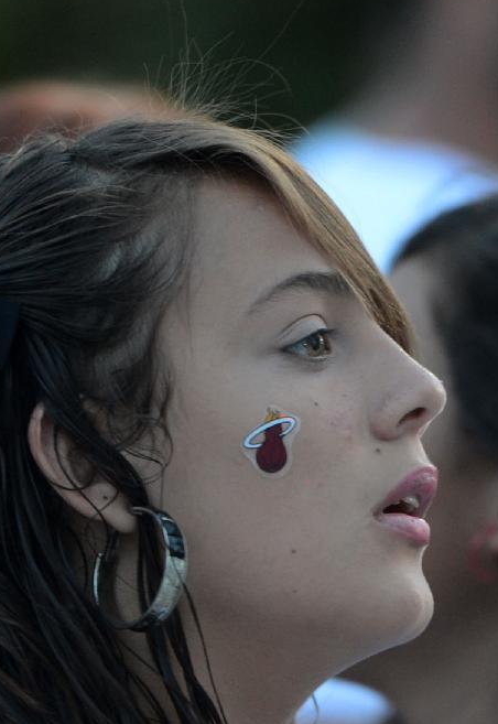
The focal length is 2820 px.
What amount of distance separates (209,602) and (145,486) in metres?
0.18

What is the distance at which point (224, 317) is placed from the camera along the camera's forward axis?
3.99m

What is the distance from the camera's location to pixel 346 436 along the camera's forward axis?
12.9 ft

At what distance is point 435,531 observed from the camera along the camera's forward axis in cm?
585

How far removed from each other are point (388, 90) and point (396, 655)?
18.3ft

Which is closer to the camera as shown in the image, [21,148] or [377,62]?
[21,148]

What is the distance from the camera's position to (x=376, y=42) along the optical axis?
39.3ft

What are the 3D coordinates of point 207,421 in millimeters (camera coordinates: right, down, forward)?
(-57, 82, 3901)

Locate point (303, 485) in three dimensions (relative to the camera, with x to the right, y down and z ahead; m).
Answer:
(0.08, 0.17, 3.90)

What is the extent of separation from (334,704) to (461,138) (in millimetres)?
3893

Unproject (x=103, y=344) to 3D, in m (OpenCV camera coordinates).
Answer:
(-0.20, -0.02, 3.95)

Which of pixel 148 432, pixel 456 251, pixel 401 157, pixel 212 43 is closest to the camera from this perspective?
pixel 148 432

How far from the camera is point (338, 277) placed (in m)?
4.16

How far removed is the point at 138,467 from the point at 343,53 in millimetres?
11910

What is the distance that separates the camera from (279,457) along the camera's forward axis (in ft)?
12.7

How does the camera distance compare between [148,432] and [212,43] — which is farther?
[212,43]

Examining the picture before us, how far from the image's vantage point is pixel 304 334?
4.01 m

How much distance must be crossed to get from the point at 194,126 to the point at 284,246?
0.97ft

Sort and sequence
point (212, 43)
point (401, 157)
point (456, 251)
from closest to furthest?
point (456, 251) < point (401, 157) < point (212, 43)

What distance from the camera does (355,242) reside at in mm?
4355

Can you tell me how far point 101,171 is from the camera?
13.7 feet

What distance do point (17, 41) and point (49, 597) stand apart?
11.6 meters
